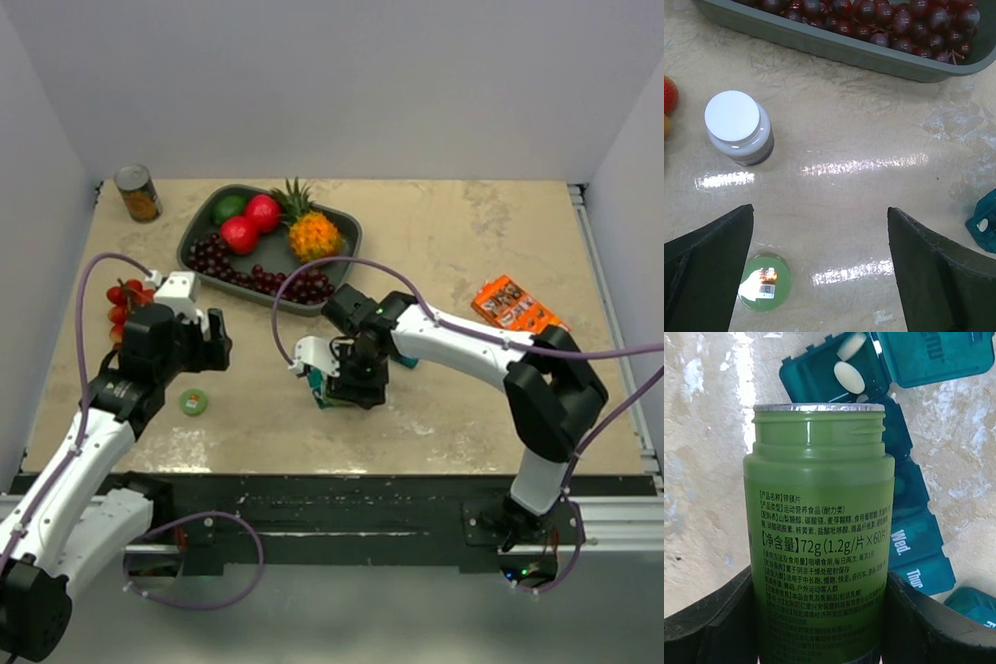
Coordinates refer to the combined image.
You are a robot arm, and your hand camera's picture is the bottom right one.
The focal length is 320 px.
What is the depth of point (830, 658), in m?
0.104
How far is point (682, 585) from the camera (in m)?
0.220
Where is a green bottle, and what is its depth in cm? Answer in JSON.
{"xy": [820, 550], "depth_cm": 9.2}
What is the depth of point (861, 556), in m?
0.097
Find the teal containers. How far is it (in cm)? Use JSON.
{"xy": [914, 562], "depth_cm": 17.2}
